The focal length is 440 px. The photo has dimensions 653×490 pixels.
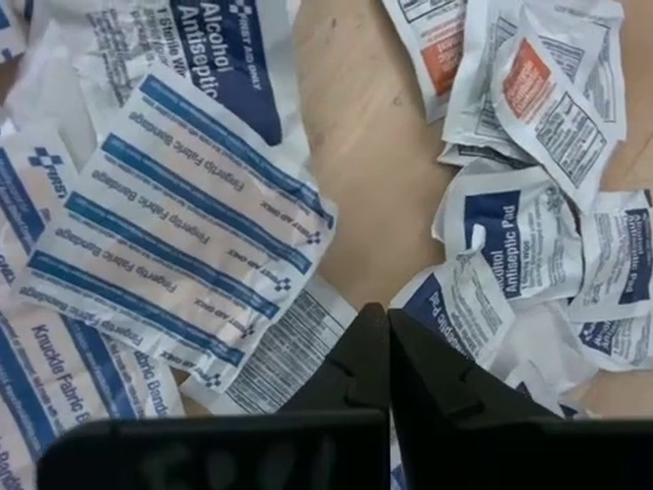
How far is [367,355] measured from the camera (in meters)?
0.08

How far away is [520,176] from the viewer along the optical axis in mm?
139

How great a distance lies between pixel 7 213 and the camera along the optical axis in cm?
10.5

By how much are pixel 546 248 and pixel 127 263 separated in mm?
129

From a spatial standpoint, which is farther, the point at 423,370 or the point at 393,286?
the point at 393,286

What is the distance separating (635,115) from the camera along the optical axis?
0.542ft

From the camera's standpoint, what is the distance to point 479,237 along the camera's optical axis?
0.457ft

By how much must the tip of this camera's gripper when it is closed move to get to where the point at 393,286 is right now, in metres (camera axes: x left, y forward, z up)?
(-0.005, 0.031, 0.007)

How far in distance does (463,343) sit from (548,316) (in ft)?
0.12

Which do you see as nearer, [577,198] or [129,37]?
[129,37]

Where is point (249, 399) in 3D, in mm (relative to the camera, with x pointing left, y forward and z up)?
(22, 127, -44)

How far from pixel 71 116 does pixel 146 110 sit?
0.02 m

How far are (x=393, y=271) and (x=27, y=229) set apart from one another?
9.8cm

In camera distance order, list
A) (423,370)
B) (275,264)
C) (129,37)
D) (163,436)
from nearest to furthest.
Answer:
1. (163,436)
2. (423,370)
3. (129,37)
4. (275,264)

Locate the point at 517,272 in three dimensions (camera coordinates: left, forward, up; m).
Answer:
(-0.064, 0.144, -0.009)

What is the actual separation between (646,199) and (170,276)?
0.18 metres

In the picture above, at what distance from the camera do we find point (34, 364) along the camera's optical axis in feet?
0.36

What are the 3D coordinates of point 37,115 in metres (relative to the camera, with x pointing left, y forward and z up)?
(0.066, 0.104, 0.030)

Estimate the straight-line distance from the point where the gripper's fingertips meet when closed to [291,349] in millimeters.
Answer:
35

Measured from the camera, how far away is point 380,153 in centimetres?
13.4

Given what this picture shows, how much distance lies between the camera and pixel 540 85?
0.14 meters

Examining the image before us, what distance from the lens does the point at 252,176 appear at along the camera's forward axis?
0.11m

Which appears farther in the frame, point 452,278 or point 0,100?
point 452,278

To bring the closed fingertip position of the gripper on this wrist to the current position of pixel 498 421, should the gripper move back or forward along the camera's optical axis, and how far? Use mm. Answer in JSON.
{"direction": "back", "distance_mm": 54}

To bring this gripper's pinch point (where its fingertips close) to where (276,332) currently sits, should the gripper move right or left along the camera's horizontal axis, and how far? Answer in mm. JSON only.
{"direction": "left", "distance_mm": 30}

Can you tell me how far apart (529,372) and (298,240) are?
0.10 m

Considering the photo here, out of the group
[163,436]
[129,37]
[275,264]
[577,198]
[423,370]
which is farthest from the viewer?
[577,198]
